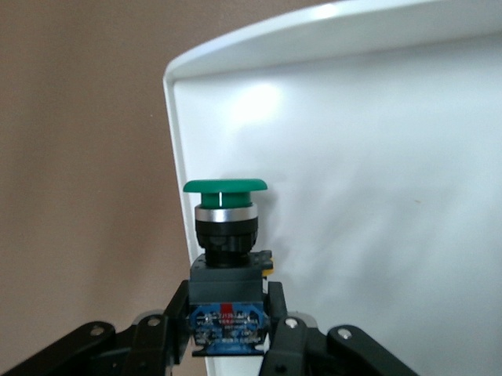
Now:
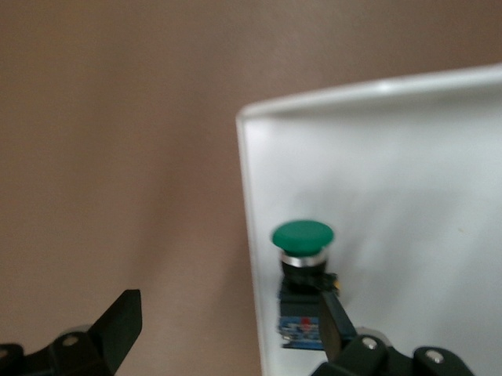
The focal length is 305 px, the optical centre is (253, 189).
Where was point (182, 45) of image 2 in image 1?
[119, 11]
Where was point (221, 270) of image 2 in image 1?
[171, 262]
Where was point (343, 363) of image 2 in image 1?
on the gripper
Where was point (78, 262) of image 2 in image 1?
[12, 259]
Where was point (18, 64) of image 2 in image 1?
out of view
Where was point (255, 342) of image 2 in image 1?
hidden
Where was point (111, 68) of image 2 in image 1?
[40, 37]
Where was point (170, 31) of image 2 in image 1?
out of view
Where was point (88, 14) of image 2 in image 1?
out of view
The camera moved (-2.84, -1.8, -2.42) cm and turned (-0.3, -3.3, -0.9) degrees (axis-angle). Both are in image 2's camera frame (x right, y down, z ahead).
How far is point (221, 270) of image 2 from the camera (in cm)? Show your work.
Match in image 1: (171, 262)
Lens distortion: small
Without the rotation = (171, 262) rotated by (0.3, 3.3, 0.9) degrees = (189, 258)
Parallax in x = 189 - 221 = -32 px
Pixels from centre = 189 - 253 = -64 px
Depth = (focal length * move right - pixels from centre * move ahead) / parallax = (305 * (-2.84) - (-64) * (-2.42)) / (-32) = (-866.2 - 154.88) / (-32) = -1021.08 / (-32) = 31.9 cm
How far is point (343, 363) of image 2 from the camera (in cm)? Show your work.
Match in image 1: it moves with the camera, so can't triangulate
Estimated depth ~ 9.3 cm
